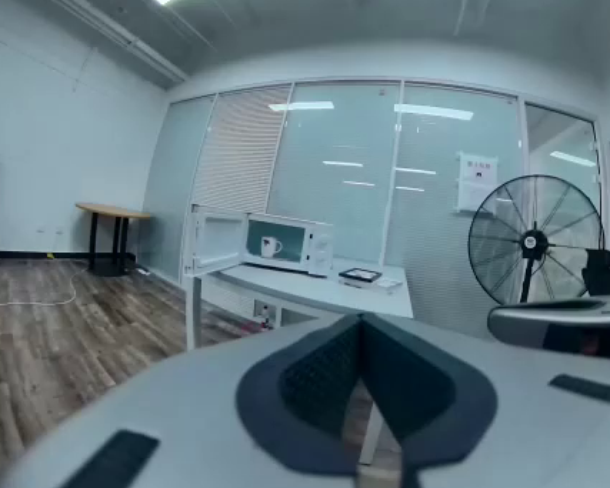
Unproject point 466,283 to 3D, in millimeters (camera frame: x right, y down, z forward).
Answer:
(1181, 338, 1330)

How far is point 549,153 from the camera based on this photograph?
0.963 m

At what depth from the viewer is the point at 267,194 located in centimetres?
197.6

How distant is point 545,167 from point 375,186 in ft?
4.933

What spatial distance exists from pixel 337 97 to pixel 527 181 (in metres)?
1.708

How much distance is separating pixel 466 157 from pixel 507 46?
1.452 m

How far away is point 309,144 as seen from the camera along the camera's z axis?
5.913 feet

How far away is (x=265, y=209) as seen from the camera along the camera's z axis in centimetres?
199.0

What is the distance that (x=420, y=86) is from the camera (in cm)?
137.6

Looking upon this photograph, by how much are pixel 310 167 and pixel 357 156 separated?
0.423 m

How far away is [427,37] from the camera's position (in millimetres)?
1284

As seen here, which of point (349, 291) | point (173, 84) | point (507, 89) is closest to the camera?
point (349, 291)

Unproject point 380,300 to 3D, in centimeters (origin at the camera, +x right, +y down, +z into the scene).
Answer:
(27.4, 21.8, 76.9)

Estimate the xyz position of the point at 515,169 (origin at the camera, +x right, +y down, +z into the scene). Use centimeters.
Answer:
(162.4, -55.2, 111.3)

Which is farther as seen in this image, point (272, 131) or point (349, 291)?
point (272, 131)

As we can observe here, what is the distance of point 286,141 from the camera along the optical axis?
189.8 cm

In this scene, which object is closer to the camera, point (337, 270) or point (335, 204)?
point (337, 270)

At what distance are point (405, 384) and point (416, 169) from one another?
171.6 cm

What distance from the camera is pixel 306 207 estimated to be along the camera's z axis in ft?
5.973

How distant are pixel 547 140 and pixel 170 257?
4.132 m

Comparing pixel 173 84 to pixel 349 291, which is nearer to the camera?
pixel 349 291

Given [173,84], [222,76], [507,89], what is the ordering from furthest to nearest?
[173,84], [222,76], [507,89]

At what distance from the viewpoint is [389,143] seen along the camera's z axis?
1.520 meters
